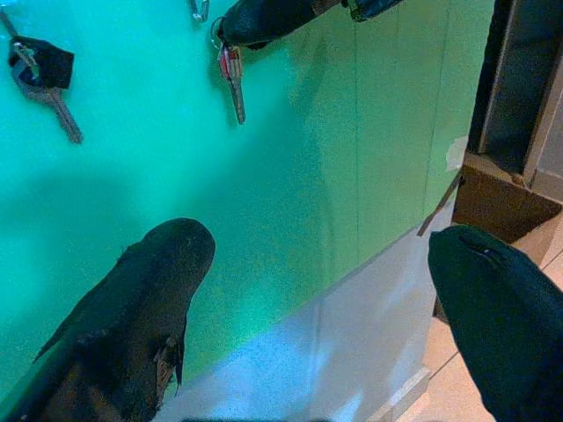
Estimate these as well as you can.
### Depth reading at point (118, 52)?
18.8 centimetres

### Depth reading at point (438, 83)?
39.0 centimetres

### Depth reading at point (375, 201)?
40.7 centimetres

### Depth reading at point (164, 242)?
8.1 centimetres

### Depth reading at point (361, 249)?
43.3 centimetres

